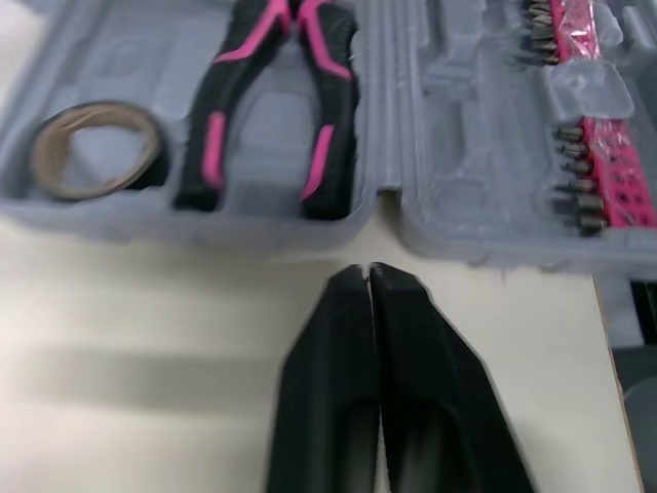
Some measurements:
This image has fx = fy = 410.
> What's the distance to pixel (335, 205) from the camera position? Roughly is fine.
roughly 12cm
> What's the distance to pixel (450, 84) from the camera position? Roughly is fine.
roughly 16cm
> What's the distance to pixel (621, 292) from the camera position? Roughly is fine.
roughly 13cm
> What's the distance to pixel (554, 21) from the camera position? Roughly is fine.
roughly 17cm
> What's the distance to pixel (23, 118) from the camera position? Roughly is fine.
roughly 13cm
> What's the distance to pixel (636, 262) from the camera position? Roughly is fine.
roughly 12cm
